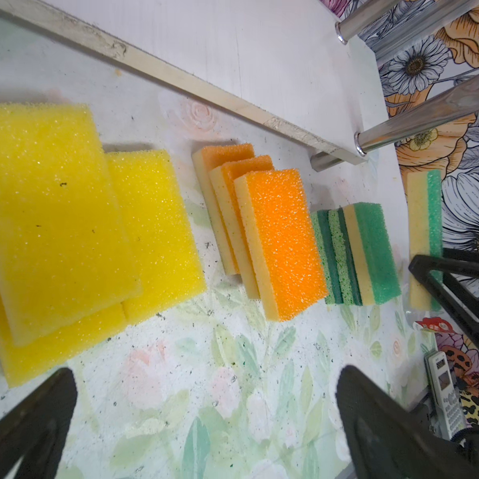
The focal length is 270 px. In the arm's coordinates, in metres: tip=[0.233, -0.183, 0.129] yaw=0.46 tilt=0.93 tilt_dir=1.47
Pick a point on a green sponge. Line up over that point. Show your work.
Green sponge: pixel (363, 215)
Going straight down, the gripper lands at: (105, 350)
Gap right in the picture ≈ 0.272 m
Gap up in the picture ≈ 0.128 m
Picture right, in the arm's axes = (cos(yaw), sin(yaw)) = (cos(0.46), sin(0.46)) = (0.896, 0.444)
Picture up, in the arm's axes = (-sin(yaw), cos(yaw)) = (-0.444, 0.896)
Move = gap right * picture right + gap up * picture up = 0.272 * (0.896, 0.444) + 0.128 * (-0.444, 0.896) = (0.187, 0.235) m
Target = tip + move = (0.233, -0.183) + (0.187, 0.235) = (0.420, 0.052) m
Distance to move = sqrt(0.187^2 + 0.235^2) = 0.300 m
Lined up to begin with (within 0.02 m)? 0.300 >= 0.02, so no
